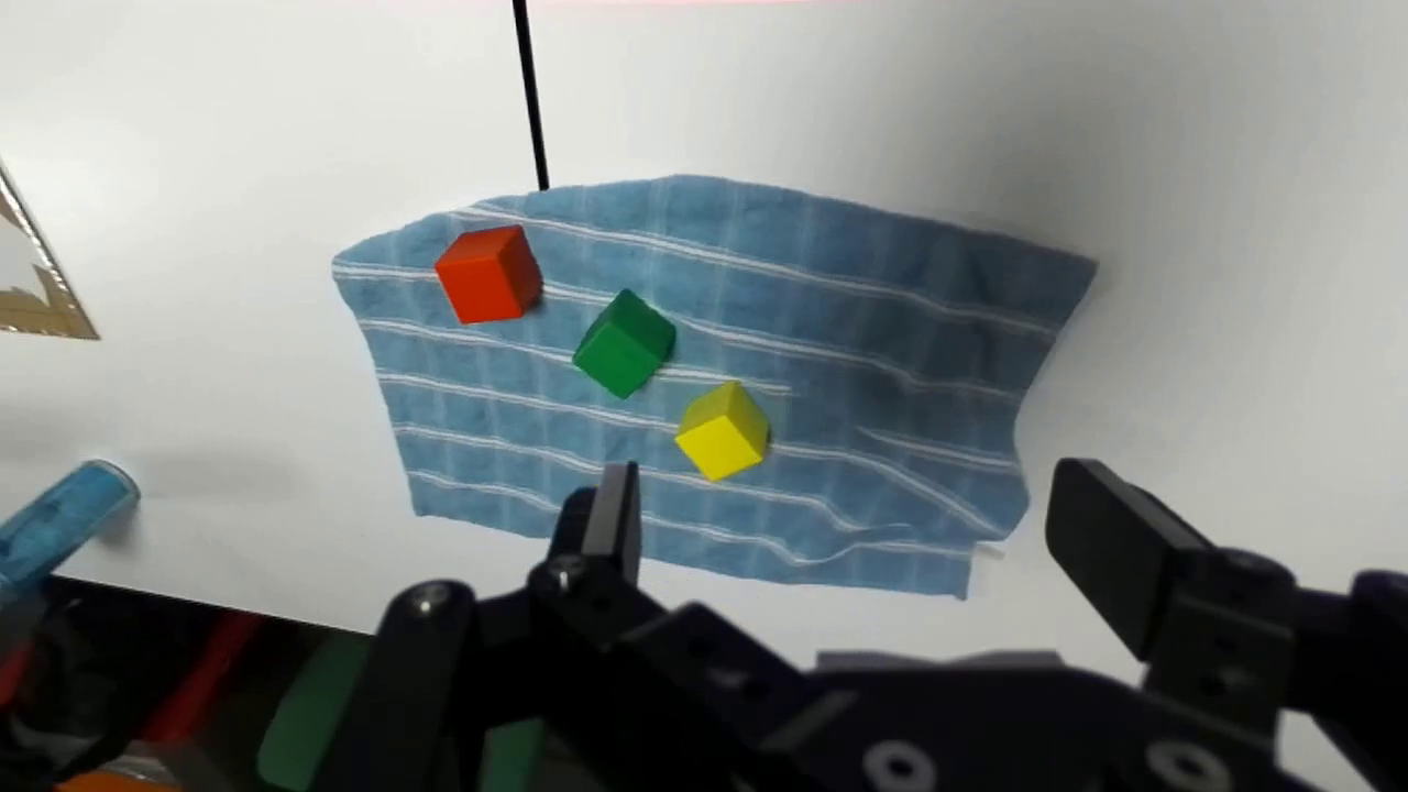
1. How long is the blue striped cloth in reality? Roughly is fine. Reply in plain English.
Roughly 53 centimeters at its longest.
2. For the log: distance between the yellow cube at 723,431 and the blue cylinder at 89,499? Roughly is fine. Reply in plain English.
Looks like 72 centimeters.
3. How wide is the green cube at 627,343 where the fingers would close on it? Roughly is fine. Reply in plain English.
Around 6 centimeters across.
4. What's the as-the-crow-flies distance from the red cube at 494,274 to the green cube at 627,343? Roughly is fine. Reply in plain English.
Close to 10 centimeters.
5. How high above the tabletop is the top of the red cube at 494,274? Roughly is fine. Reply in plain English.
Its top is 6 centimeters up.
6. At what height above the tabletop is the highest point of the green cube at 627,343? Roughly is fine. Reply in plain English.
It reaches 5 centimeters.
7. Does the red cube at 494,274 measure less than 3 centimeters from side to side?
no
